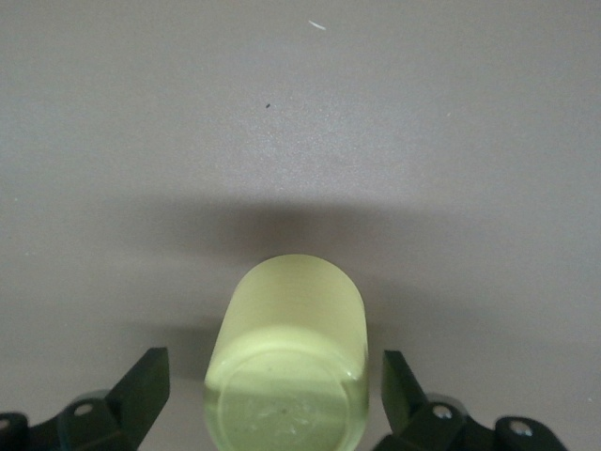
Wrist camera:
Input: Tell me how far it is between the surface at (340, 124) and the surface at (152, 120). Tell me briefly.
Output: approx 3.9 in
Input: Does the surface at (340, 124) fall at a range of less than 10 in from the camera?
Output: Yep.
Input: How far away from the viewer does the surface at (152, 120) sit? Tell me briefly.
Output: About 7.5 in.
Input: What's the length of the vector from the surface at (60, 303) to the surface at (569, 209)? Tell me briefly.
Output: approx 11.2 in
